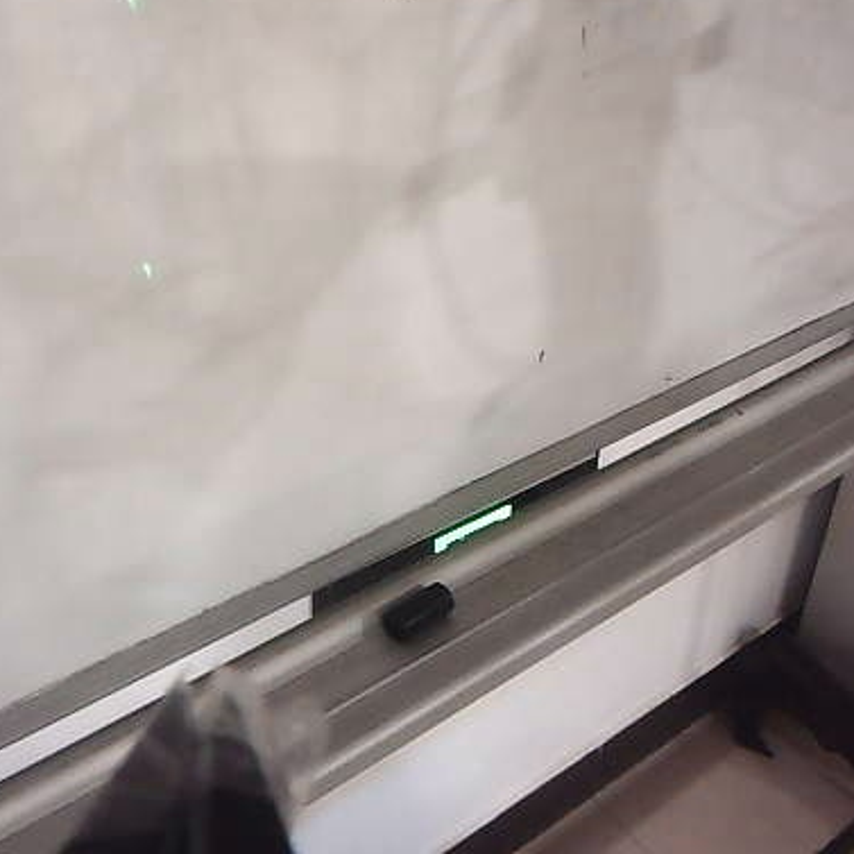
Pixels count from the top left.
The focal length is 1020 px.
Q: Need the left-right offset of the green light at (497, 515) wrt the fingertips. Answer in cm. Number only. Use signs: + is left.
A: -10.8
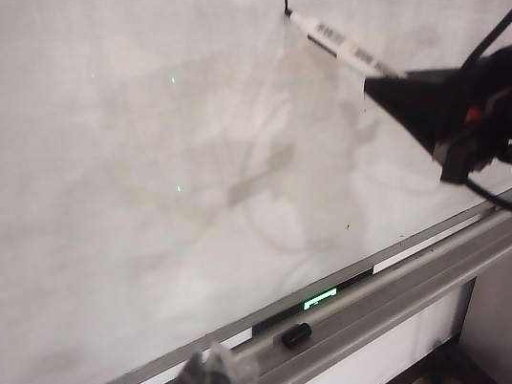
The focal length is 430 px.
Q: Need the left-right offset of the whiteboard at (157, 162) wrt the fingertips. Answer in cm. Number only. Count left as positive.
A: +5.8
